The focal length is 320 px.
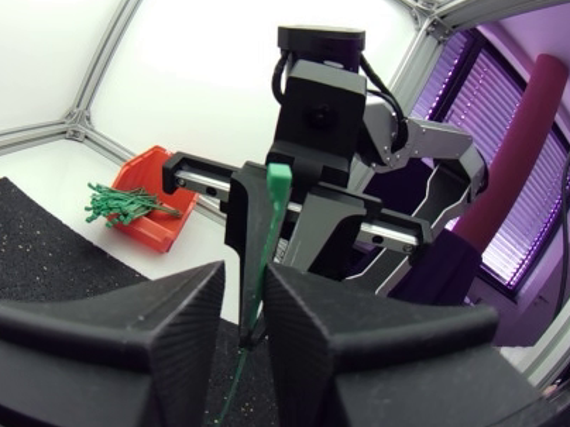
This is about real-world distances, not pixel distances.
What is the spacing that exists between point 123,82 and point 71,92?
148mm

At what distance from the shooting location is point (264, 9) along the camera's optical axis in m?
0.667

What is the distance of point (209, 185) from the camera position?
0.181m

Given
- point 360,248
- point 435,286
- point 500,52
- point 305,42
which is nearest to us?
point 305,42

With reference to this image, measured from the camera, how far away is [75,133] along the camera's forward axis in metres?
0.699

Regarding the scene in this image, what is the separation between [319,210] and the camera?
0.151m

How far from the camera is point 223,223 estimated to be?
0.815 metres

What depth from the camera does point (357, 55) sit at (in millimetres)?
202

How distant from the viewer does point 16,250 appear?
1.050 ft

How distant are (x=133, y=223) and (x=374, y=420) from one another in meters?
0.532

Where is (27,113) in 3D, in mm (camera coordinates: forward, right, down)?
(521, -574, -215)

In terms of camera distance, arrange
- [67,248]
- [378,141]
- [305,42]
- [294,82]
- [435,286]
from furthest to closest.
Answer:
[435,286] > [67,248] > [378,141] > [305,42] > [294,82]

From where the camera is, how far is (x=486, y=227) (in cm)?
210.1

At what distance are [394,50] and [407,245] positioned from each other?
0.725 meters

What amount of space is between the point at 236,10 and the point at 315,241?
0.739 metres

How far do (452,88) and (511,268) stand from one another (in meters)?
2.162

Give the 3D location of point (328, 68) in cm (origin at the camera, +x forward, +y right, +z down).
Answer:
(16.2, 2.5, -7.9)

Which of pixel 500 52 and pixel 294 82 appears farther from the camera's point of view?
pixel 500 52

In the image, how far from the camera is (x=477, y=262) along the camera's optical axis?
1.095 metres

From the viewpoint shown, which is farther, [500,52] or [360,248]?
[500,52]

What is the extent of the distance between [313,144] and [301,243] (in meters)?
0.064

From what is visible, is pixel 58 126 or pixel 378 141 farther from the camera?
pixel 58 126

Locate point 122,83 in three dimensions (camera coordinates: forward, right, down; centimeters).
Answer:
(71.0, -42.3, -33.7)
